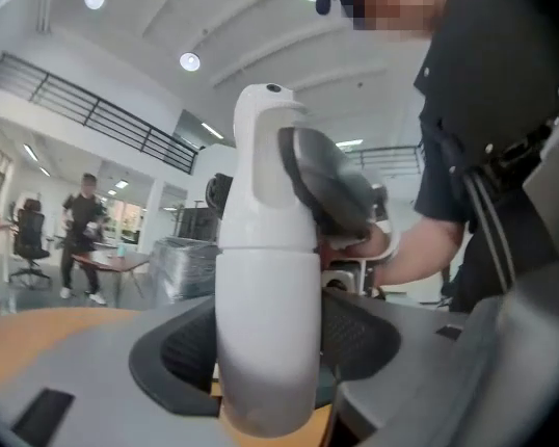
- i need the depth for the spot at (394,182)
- 420.9 centimeters
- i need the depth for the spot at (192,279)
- 144.0 centimeters
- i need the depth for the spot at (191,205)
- 489.8 centimeters
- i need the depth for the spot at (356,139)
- 774.1 centimeters
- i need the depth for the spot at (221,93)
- 550.1 centimeters
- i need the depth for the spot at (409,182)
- 403.6 centimeters
